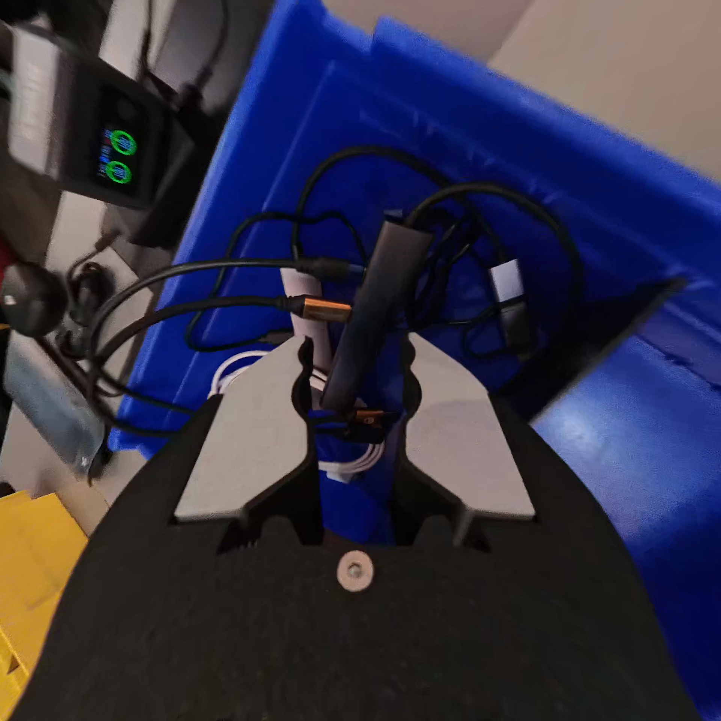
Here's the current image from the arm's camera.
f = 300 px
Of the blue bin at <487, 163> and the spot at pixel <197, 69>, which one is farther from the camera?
The spot at pixel <197, 69>.
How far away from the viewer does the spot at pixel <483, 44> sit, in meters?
0.159 meters.
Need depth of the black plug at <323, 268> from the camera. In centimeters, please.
11.8 centimeters.
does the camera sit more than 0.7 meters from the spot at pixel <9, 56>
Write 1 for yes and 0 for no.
1
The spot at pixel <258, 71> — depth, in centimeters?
9.9 centimeters.
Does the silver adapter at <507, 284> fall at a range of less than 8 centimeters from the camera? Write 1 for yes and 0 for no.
0
